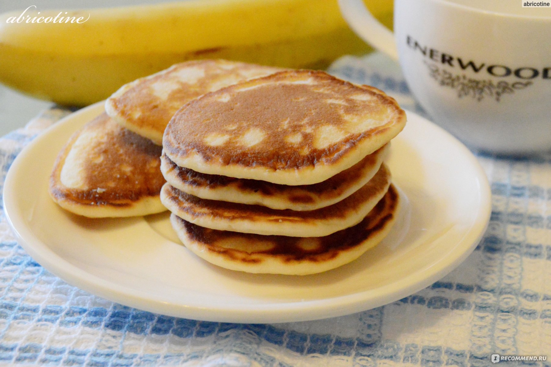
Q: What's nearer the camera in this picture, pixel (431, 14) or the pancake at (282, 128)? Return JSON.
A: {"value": "pancake at (282, 128)"}
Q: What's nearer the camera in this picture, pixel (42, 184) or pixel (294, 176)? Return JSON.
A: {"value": "pixel (294, 176)"}
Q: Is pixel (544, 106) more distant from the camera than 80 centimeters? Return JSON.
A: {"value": false}
